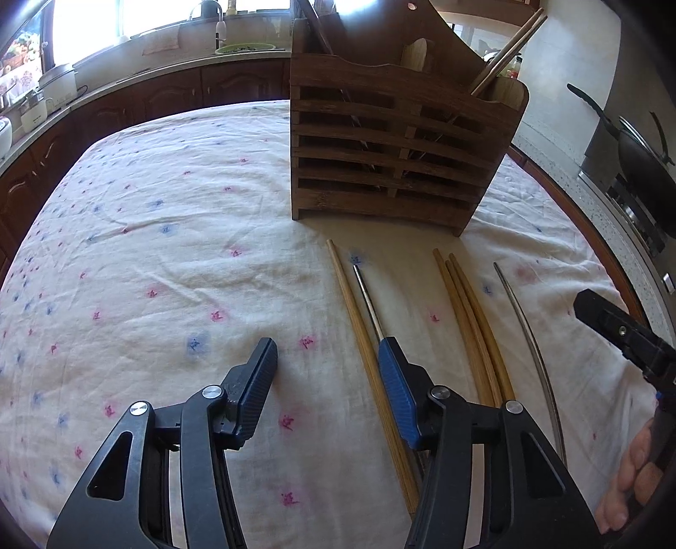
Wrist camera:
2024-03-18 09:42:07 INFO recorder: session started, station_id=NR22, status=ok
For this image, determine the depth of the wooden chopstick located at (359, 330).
134 millimetres.
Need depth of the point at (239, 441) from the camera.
63 millimetres.
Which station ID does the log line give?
NR22
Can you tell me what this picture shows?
Wooden and metal chopsticks lie on a patterned cloth in front of a slatted wooden holder in a kitchen, with black gripper jaws in the foreground.
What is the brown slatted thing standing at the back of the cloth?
It is a wooden utensil holder.
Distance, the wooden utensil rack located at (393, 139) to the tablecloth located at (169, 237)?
162 millimetres.
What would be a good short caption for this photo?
Sorting chopsticks in the kitchen
